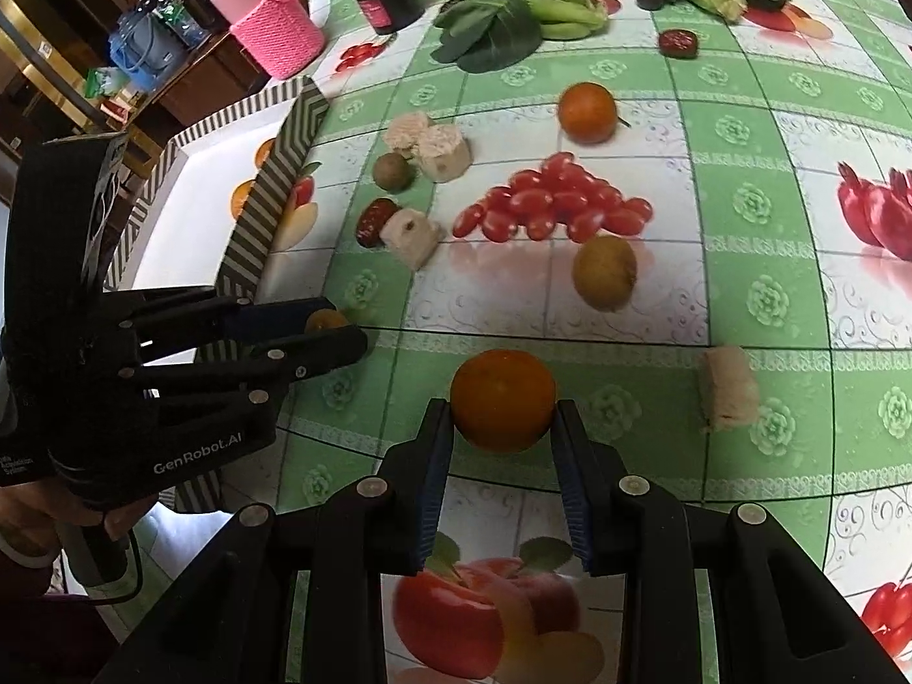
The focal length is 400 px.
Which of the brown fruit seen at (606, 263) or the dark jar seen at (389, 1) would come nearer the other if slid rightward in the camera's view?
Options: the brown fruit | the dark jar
the dark jar
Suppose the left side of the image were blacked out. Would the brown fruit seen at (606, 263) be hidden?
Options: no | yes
no
